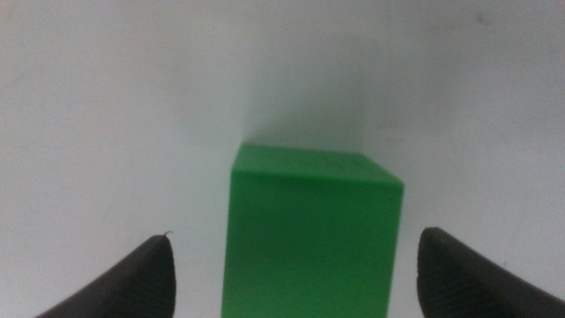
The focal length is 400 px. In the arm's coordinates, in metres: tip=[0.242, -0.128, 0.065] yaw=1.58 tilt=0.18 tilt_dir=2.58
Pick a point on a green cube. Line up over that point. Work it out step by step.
Green cube: pixel (316, 199)
Where the gripper would land: (295, 263)
Error right in the picture: about 0.006 m
Error up in the picture: about 0.020 m
Picture right, in the arm's axes = (cos(yaw), sin(yaw)) = (cos(1.58), sin(1.58)) = (-0.009, 1.000)
Picture up, in the arm's axes = (-sin(yaw), cos(yaw)) = (-1.000, -0.009)
Move = error right * picture right + error up * picture up = 0.006 * (-0.009, 1.000) + 0.020 * (-1.000, -0.009) = (-0.020, 0.006) m
Goal = tip + move = (0.242, -0.128) + (-0.020, 0.006) = (0.222, -0.122) m
Distance to move = sqrt((-0.020)^2 + 0.006^2) = 0.021 m
Lined up to begin with (within 0.02 m)? 0.021 >= 0.02, so no
